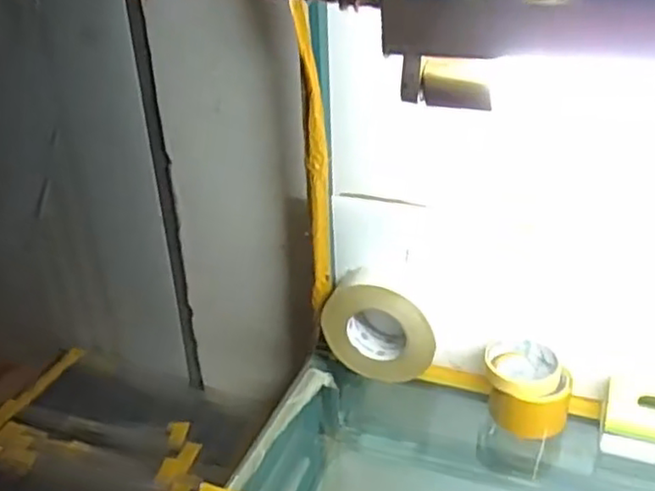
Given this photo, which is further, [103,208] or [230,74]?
[103,208]

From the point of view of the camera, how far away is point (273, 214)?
3.020 feet

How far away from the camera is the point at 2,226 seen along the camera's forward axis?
1.221 metres

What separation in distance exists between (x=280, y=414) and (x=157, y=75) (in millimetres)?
479

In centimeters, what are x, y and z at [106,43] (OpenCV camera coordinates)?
(-33.8, -30.9, 103.0)

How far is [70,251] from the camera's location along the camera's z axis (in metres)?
1.184

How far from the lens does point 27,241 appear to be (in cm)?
119.6

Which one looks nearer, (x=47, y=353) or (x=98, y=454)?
(x=98, y=454)

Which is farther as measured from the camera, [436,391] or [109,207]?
[109,207]

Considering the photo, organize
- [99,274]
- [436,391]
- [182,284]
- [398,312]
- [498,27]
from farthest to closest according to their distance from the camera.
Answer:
[99,274] → [182,284] → [436,391] → [398,312] → [498,27]

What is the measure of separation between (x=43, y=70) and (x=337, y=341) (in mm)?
615

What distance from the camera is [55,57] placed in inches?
39.97

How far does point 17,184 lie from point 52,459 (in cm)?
46.3

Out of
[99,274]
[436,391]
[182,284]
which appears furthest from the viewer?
[99,274]

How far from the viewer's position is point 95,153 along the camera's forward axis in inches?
44.01

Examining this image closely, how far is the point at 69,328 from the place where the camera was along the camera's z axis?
49.70 inches

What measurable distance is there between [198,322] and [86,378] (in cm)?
29.7

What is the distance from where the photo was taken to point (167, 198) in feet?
3.342

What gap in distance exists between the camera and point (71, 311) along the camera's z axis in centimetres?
123.4

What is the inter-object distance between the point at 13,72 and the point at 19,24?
8.7cm

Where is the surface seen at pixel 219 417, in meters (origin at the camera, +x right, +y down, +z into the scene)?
(-0.179, 0.285, 1.107)

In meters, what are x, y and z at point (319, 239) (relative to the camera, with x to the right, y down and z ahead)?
(-0.010, -0.008, 0.826)

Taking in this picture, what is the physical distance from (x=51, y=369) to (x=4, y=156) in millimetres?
393
